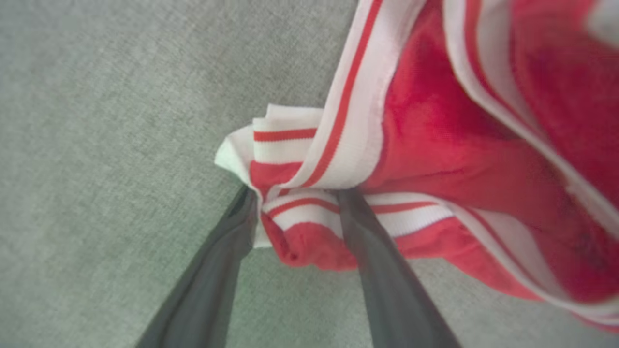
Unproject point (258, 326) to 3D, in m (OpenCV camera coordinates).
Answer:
(-0.022, 0.071, 0.102)

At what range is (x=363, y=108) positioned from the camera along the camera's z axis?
0.282 ft

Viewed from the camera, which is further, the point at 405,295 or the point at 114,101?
the point at 114,101

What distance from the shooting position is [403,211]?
0.092m

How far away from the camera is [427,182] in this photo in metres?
0.094

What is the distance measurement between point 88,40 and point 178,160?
0.055 meters

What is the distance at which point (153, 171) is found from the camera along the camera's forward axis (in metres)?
0.089

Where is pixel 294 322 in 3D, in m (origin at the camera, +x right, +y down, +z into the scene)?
(-0.006, 0.070, 0.102)

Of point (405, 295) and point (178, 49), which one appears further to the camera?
point (178, 49)

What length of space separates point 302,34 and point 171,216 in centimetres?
8.5

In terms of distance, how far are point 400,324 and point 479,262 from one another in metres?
0.063

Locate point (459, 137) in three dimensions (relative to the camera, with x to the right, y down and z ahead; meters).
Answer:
(0.057, -0.010, 0.089)

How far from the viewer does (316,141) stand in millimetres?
85

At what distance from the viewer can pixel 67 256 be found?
0.305ft

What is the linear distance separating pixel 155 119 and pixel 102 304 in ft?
0.279

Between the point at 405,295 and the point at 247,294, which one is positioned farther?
the point at 247,294

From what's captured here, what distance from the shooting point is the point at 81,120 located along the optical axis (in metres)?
0.086

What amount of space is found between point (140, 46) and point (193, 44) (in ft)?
0.063

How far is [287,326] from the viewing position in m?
0.102

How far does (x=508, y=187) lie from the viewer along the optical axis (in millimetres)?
96

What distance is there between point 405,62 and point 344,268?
3.27 inches
